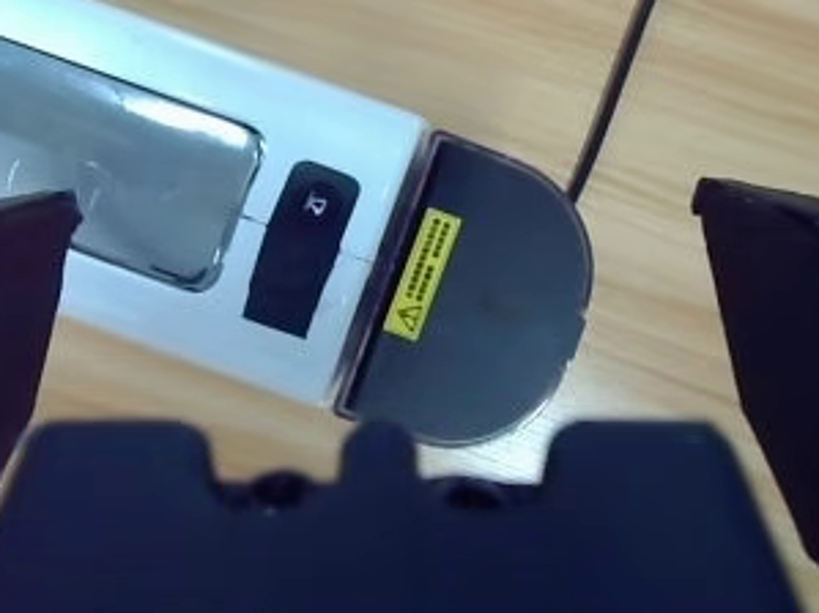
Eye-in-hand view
The span of the black button near (297, 255) from edge to edge is 1.9 centimetres.
The longest measurement of the black button near (297, 255) is around 4.8 centimetres.
